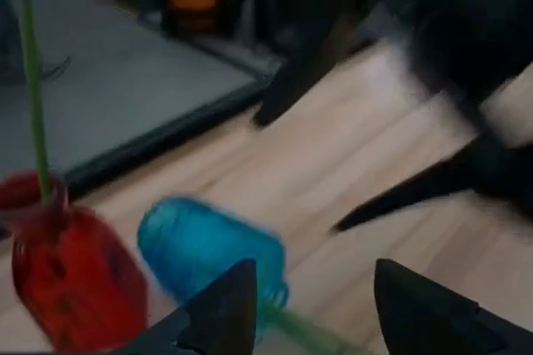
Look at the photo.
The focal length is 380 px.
**Question:** Would a gripper moving from the red vase seen at (x=78, y=278) to the blue vase seen at (x=194, y=240) need to go rightward in the frame?
**Answer:** yes

**Question:** If the picture were reflected across its vertical centre line, is the blue vase seen at (x=194, y=240) then to the left or right of the red vase seen at (x=78, y=278)?
**Answer:** left

